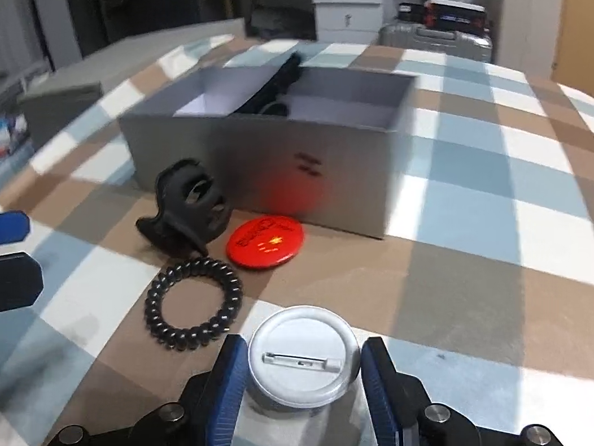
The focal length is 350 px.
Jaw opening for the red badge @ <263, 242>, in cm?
Around 4.2 centimeters.

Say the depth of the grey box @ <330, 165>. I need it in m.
Around 0.165 meters.

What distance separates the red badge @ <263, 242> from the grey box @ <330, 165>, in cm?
Around 5.3 centimeters.

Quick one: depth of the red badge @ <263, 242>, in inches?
Around 7.2 inches.

